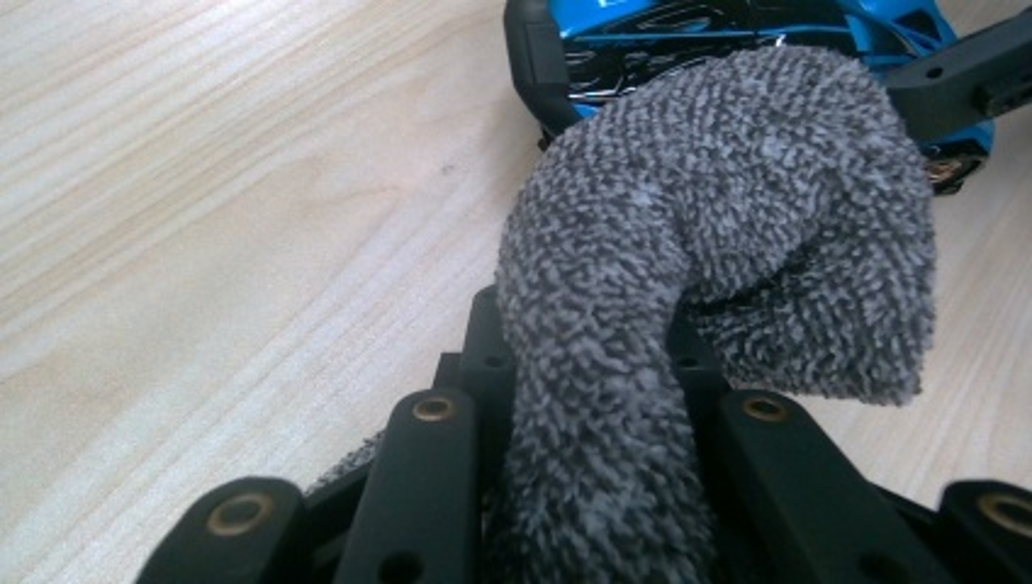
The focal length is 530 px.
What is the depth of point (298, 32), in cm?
15.4
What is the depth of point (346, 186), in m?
0.14
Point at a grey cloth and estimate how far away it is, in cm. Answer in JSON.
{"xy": [728, 200], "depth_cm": 7.6}
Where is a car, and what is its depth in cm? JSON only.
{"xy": [592, 47], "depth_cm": 13.1}
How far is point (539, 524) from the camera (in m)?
0.06
